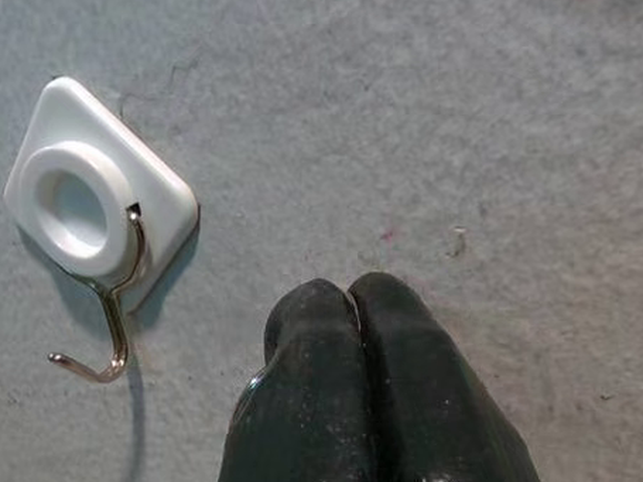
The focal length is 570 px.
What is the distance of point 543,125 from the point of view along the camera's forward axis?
0.302 ft

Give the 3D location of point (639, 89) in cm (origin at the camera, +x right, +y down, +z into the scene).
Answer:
(4.6, -2.2, 8.6)

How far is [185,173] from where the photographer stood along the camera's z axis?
0.12m

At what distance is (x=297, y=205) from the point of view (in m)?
0.11

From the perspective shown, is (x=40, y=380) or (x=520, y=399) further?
(x=40, y=380)

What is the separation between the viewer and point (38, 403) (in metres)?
0.17

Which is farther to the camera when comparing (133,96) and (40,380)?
(40,380)

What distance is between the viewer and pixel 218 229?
0.392 feet

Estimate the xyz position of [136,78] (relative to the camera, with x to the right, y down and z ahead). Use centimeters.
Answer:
(-3.7, -3.3, 11.6)

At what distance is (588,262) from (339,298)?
43 millimetres

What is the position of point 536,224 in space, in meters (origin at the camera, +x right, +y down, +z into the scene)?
(0.036, -0.003, 0.097)

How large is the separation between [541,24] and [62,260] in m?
0.11

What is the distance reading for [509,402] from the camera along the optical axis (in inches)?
4.31

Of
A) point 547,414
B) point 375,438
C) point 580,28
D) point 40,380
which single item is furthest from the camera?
point 40,380

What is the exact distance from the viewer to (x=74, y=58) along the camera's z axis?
11.9cm

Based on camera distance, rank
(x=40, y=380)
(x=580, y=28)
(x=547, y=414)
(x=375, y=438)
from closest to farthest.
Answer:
(x=375, y=438) < (x=580, y=28) < (x=547, y=414) < (x=40, y=380)

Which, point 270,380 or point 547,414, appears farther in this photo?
point 547,414

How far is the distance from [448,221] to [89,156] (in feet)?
0.24

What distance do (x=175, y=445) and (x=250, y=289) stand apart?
0.06 m

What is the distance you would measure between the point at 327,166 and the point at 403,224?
0.02 metres

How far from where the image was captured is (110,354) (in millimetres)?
147

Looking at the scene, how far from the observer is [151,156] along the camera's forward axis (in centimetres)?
12.0
